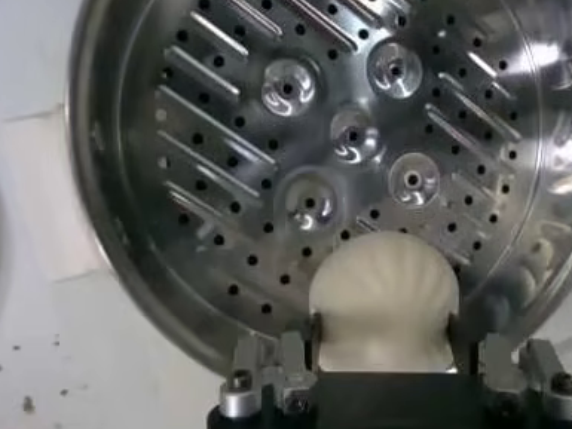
How far are the spot at (x=458, y=118) and the spot at (x=455, y=263) from each other?
[A] 48 millimeters
[B] 103 millimeters
[C] 220 millimeters
[D] 22 millimeters

[B]

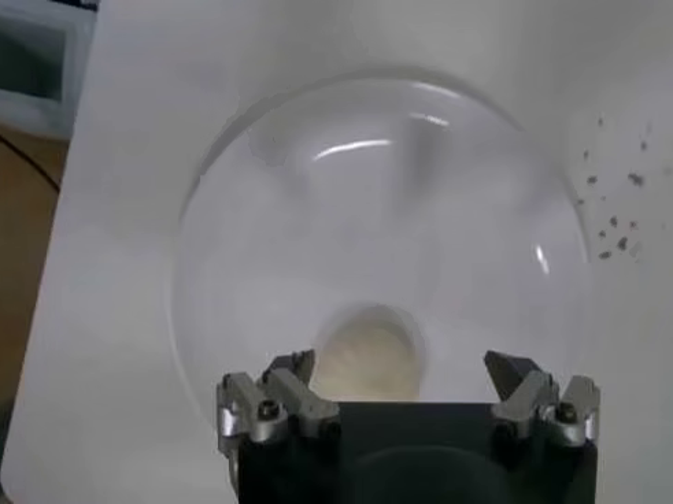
How far are the bun at (x=369, y=355) and the spot at (x=352, y=221) from each other?
[A] 27 millimeters
[B] 197 millimeters
[C] 53 millimeters
[D] 102 millimeters

[D]

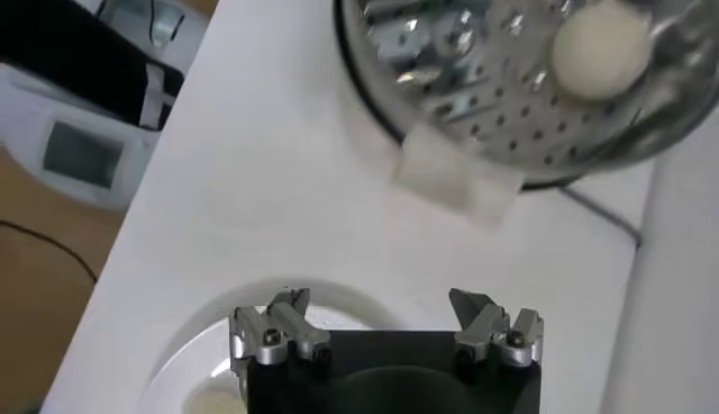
How far are the spot at (x=399, y=327) and the steamer at (x=472, y=66) from each other?
[A] 2492 millimeters
[B] 1212 millimeters
[C] 589 millimeters
[D] 286 millimeters

[D]

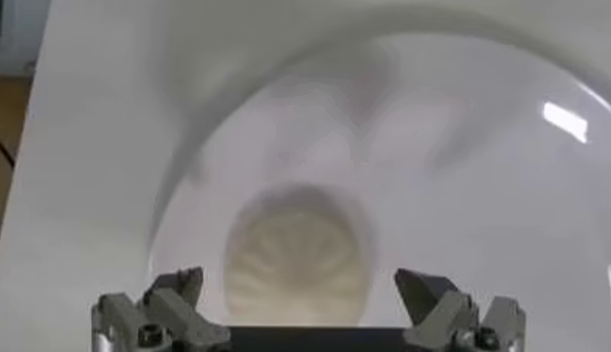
How far are the spot at (x=335, y=25) and the baozi at (x=300, y=256) from each other?
[A] 141 millimeters
[B] 87 millimeters

[A]

